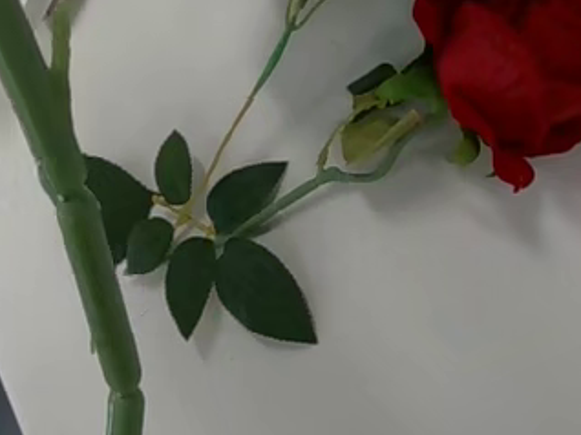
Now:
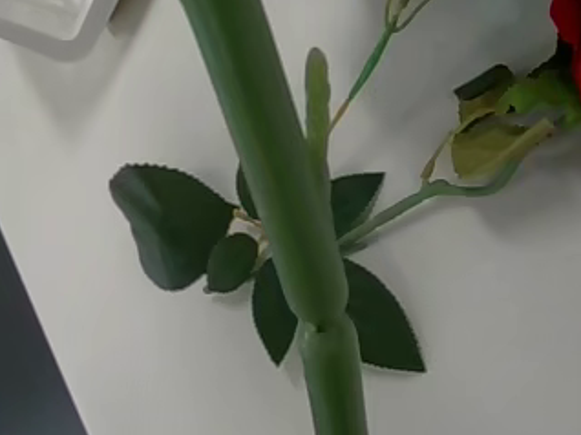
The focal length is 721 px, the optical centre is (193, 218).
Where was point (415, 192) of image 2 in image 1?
[312, 178]
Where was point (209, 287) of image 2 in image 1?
[128, 270]
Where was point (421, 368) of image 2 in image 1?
[313, 340]
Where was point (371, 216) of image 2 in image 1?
[275, 201]
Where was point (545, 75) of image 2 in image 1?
[414, 72]
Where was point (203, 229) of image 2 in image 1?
[125, 215]
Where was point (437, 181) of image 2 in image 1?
[331, 168]
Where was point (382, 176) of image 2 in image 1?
[286, 164]
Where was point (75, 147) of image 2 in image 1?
[11, 138]
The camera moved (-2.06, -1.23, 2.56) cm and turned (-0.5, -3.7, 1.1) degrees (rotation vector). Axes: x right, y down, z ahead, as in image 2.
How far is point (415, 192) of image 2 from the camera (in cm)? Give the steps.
Same point in image 1: (312, 178)
Lens distortion: small
Corrected for the turn = (312, 178) rotated by (0.5, 3.7, -1.1) degrees = (360, 168)
Shift in x = 360 - 415 = -55 px
Pixels from centre = 360 - 193 = 167 px
Depth = (focal length * move right - pixels from centre * move ahead) / shift = (721 * (-2.06) - 167 * 2.56) / (-55) = (-1485.26 - 427.52) / (-55) = -1912.78 / (-55) = 34.8 cm
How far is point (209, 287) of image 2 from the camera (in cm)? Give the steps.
Same point in image 1: (128, 270)
Lens distortion: small
Corrected for the turn = (128, 270) rotated by (0.5, 3.7, -1.1) degrees = (176, 264)
Shift in x = 176 - 209 = -33 px
Pixels from centre = 176 - 193 = -17 px
Depth = (focal length * move right - pixels from centre * move ahead) / shift = (721 * (-2.06) - (-17) * 2.56) / (-33) = (-1485.26 - (-43.52)) / (-33) = -1441.74 / (-33) = 43.7 cm
